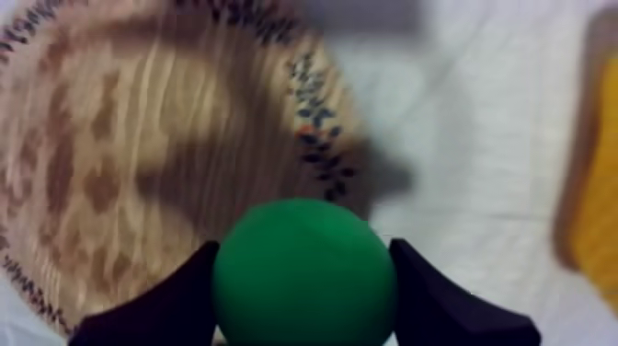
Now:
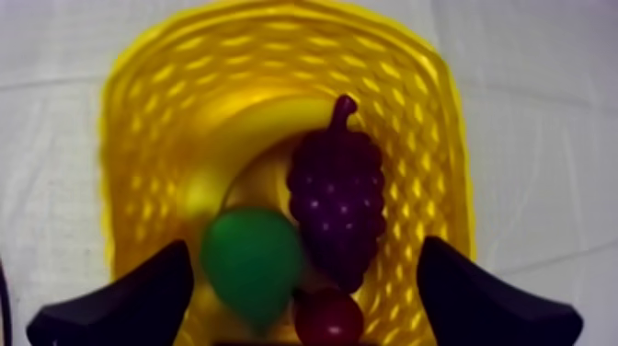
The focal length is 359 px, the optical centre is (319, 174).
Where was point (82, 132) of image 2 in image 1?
[512, 35]
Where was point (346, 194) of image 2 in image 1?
out of view
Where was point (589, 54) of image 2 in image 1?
out of view
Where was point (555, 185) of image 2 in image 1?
out of view
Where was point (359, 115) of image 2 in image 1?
out of view
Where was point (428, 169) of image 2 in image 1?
out of view
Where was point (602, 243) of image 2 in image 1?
out of view
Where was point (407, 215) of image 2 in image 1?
out of view
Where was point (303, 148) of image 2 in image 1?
out of view
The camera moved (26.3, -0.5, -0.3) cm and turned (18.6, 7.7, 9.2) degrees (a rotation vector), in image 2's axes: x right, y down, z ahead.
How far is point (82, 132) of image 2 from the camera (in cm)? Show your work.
Match in image 1: (512, 35)
Lens distortion: too large to triangulate
Depth by eye ~ 22.6 cm
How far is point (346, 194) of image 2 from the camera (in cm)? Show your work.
Match in image 1: out of view, so can't triangulate
Depth by eye ~ 21.4 cm
